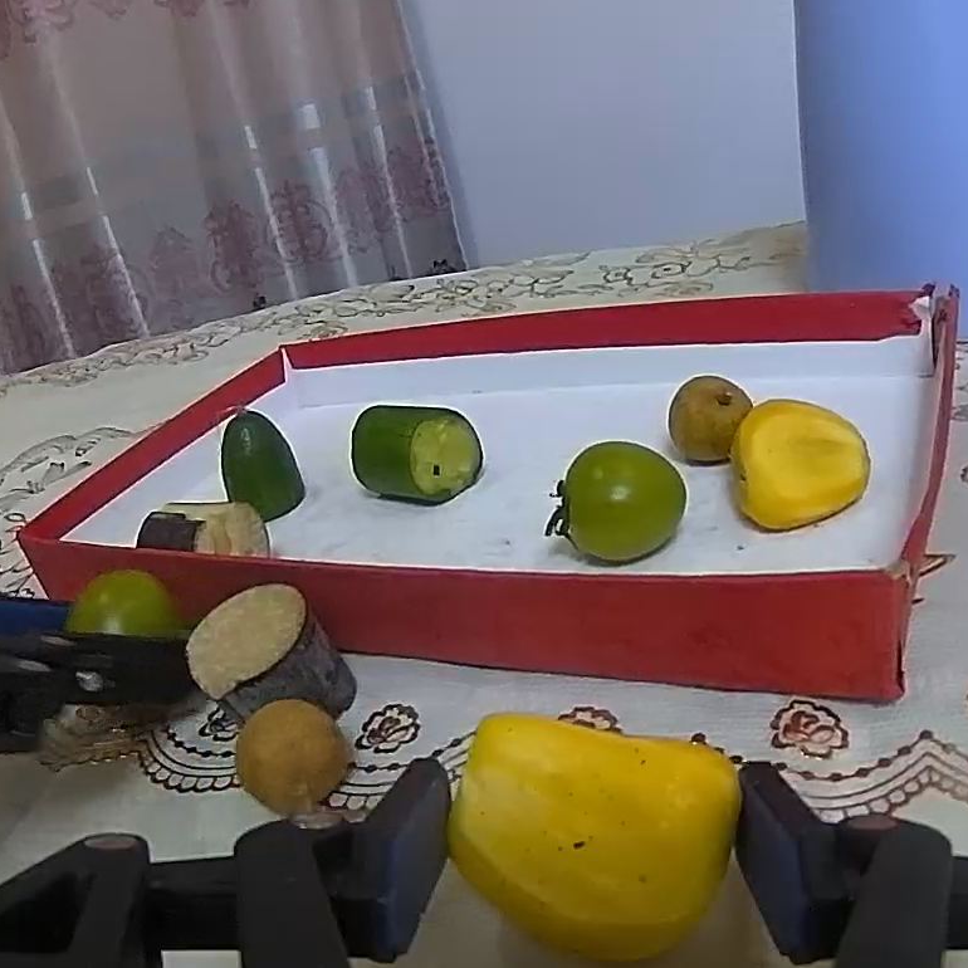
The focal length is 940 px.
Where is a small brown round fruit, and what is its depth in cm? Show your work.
Location: (293, 762)
Edge pixels: (251, 716), (329, 795)
Apparent size = √((329 - 251)² + (795 - 716)²) = 111 px
Actual size ≈ 2.4 cm
Depth = focal length × actual size / apparent size = 940 × 2.4 / 111 = 20.3 cm
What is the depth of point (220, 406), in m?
0.41
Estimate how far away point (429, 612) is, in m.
0.23
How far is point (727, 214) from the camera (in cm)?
115.2
